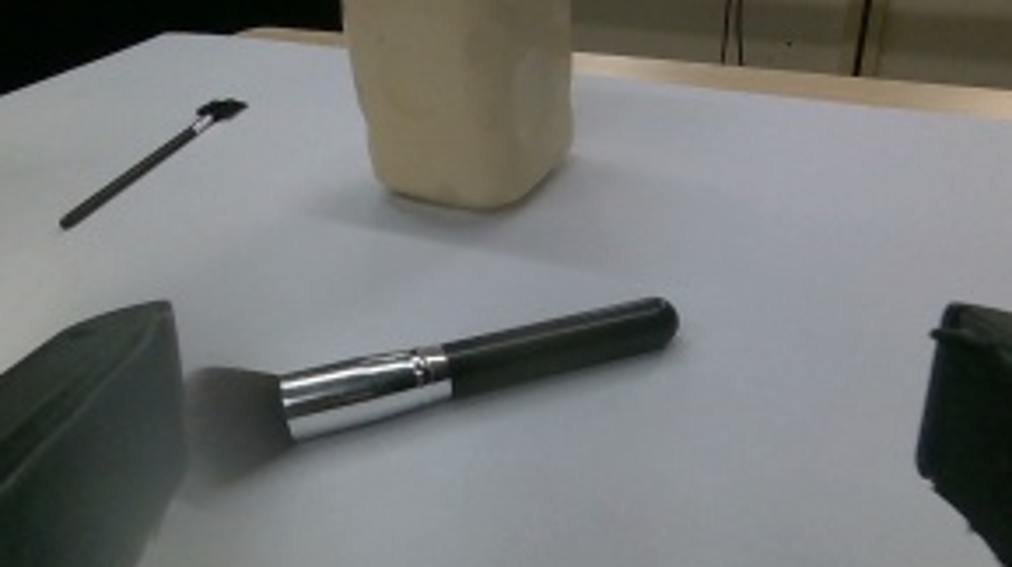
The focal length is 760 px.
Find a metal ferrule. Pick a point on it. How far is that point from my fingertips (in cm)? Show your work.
Where the fingertips would meet: at (542, 319), depth ≈ 11.2 cm
Metal ferrule: at (355, 390), depth ≈ 23.1 cm
Forward = object depth − fingertip depth = 23.1 − 11.2 = 11.9 cm
Right of the fingertips ≈ -4.7 cm
Down from the fingertips ≈ 2.8 cm
Straight-line distance = √(forward² + right² + down²) = √(11.9² + (-4.7)² + 2.8²) = 13.1 cm
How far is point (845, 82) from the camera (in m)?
0.488
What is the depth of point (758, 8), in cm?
143.8
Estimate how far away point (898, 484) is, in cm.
19.9
